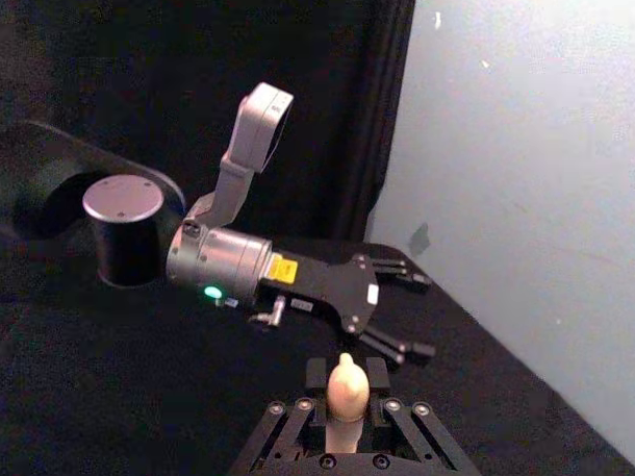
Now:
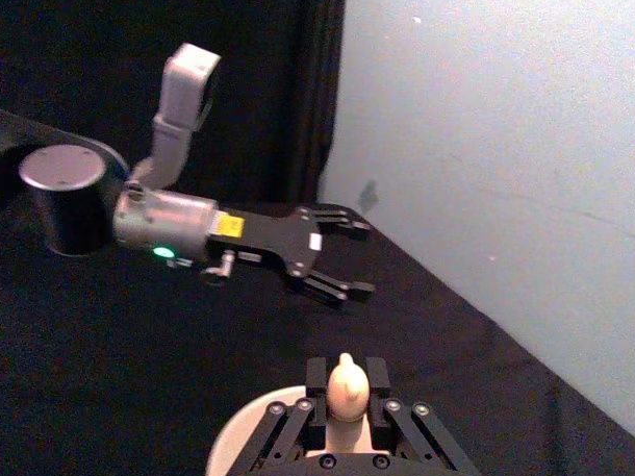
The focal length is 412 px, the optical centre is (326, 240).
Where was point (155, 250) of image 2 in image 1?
[205, 289]
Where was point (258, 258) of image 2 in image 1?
[311, 307]
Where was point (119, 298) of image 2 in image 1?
[162, 329]
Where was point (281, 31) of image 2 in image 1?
[342, 70]
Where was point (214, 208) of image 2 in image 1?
[269, 250]
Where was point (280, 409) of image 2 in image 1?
on the gripper
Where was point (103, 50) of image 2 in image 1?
[172, 81]
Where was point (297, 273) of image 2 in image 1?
[352, 328]
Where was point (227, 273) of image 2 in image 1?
[277, 322]
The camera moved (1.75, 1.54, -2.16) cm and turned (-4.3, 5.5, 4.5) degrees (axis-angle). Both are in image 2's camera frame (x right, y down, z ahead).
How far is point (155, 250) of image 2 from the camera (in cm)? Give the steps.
Same point in image 1: (205, 289)
Lens distortion: small
Without the rotation = (205, 289) rotated by (4.3, -5.5, -4.5) degrees = (165, 270)
Shift in y = 270 - 250 = 20 px
Pixels from centre = 270 - 240 = 30 px
Depth = (focal length * move down - pixels from centre * move ahead) / shift = (412 * 1.54 - 30 * (-2.16)) / 20 = (634.48 - (-64.8)) / 20 = 699.28 / 20 = 35.0 cm
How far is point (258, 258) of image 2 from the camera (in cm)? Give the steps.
Same point in image 1: (311, 307)
Lens distortion: small
Without the rotation = (311, 307) rotated by (4.3, -5.5, -4.5) degrees = (276, 278)
Shift in y = 278 - 258 = 20 px
Pixels from centre = 278 - 240 = 38 px
Depth = (focal length * move down - pixels from centre * move ahead) / shift = (412 * 1.54 - 38 * (-2.16)) / 20 = (634.48 - (-82.08)) / 20 = 716.56 / 20 = 35.8 cm
